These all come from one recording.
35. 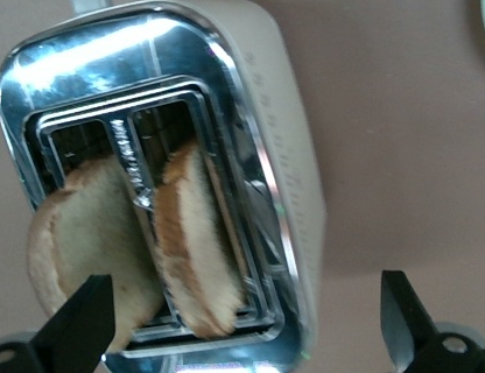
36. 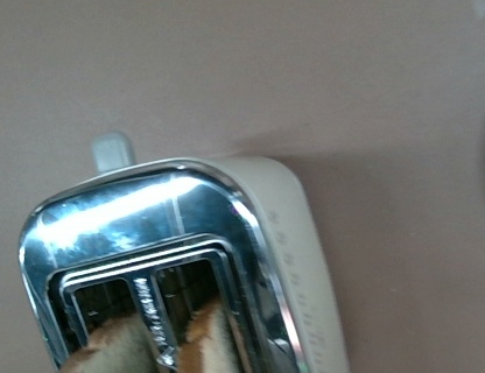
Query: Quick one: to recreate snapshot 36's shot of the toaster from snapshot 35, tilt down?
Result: No
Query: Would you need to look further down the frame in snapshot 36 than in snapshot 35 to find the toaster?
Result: Yes
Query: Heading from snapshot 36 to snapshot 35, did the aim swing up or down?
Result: Down
